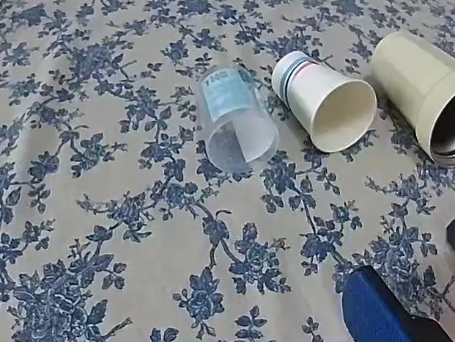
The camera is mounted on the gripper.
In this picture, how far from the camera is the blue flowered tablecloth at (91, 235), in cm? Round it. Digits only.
32
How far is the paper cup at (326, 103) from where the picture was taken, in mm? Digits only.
355
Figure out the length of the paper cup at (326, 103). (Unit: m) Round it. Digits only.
0.10
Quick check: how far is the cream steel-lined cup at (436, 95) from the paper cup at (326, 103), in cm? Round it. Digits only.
10
